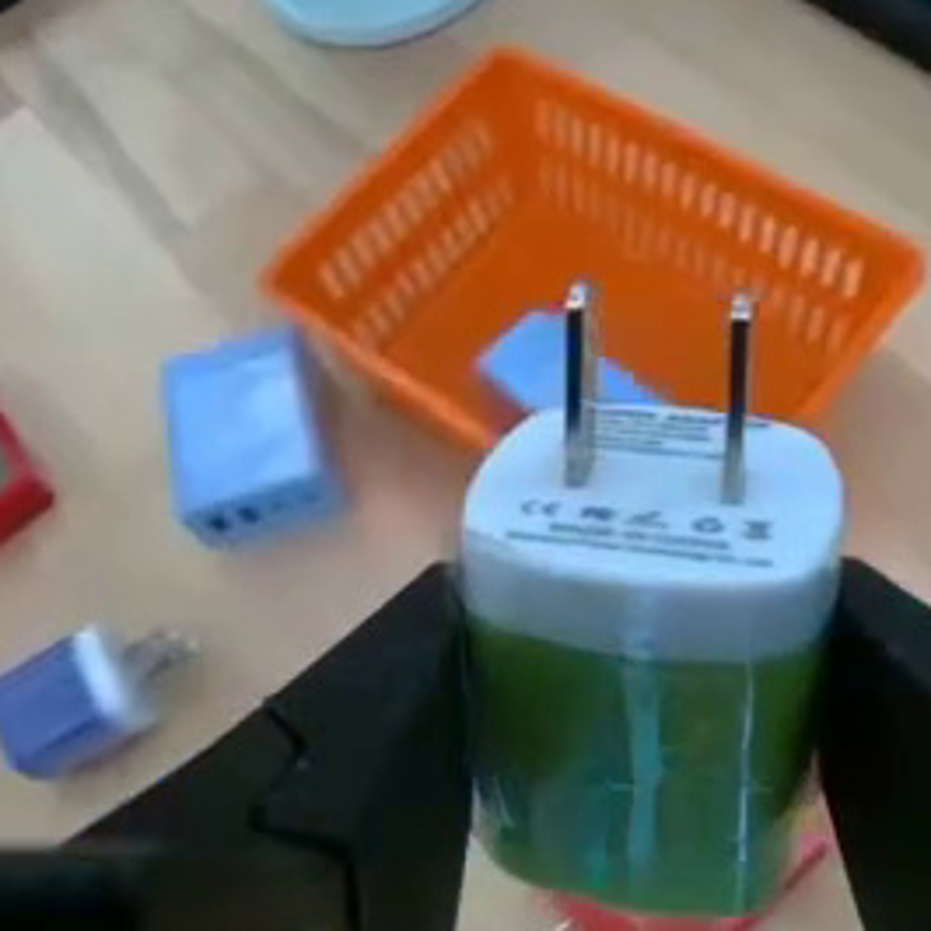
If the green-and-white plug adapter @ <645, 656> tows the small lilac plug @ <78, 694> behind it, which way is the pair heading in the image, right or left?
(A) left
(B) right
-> B
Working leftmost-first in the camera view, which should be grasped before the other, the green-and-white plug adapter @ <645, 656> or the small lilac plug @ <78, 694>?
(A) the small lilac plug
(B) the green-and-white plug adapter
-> A
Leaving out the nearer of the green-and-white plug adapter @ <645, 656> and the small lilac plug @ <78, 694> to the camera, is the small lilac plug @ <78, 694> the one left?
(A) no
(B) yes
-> B
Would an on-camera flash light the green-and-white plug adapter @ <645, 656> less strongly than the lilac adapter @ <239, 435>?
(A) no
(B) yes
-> A
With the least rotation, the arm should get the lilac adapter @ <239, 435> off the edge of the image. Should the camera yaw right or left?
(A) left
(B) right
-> B
